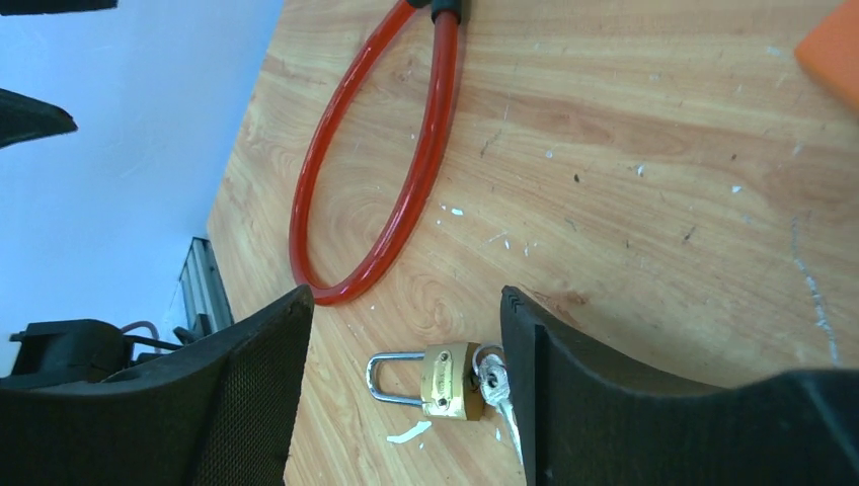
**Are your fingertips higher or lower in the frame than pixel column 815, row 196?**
lower

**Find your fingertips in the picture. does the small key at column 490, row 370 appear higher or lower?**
lower

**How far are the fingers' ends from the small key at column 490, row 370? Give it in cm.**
4.5 centimeters

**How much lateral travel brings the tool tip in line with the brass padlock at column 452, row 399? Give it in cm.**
1.6 centimeters right

